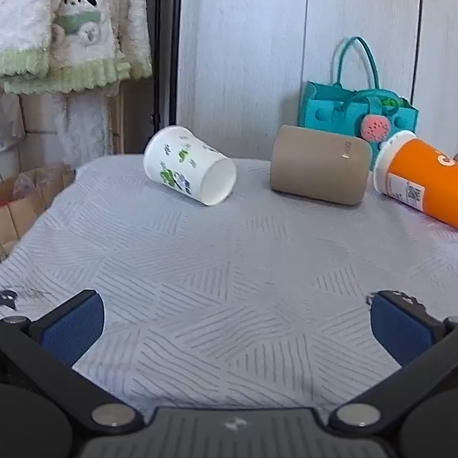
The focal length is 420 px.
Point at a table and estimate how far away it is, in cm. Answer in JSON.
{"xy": [284, 299], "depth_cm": 28.6}
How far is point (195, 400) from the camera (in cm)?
19.3
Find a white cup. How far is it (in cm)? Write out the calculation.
Position in the image: (189, 172)
Edges: (147, 144), (234, 186)
Span in the image = √((234 - 147)² + (186 - 144)²) = 97 px
Actual span ≈ 10.4 cm
Distance from the camera = focal length · actual span / span in the image = 420 · 10.4 / 97 = 45.0 cm
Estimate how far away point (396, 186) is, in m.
0.45
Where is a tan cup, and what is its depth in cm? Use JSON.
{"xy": [318, 171], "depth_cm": 43.5}
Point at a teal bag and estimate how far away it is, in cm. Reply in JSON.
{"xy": [356, 114], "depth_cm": 95.6}
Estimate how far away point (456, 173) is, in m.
0.41
